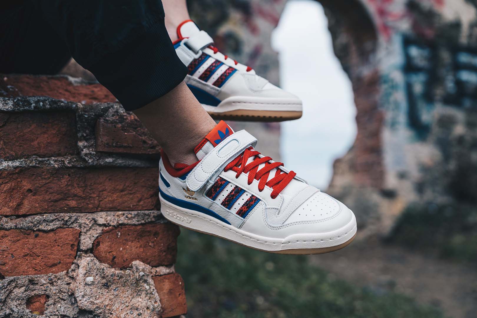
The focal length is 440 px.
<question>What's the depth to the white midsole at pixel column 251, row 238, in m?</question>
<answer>I'd say 0.640 metres.</answer>
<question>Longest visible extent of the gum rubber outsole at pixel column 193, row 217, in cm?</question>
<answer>It's 27.5 centimetres long.</answer>
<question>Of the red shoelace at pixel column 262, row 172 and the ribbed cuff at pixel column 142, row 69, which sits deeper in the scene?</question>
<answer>The red shoelace.</answer>
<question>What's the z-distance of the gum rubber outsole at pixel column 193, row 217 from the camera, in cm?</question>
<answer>Its depth is about 65.8 centimetres.</answer>
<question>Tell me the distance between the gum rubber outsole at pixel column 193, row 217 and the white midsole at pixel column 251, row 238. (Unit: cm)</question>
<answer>They're about 9.1 centimetres apart.</answer>
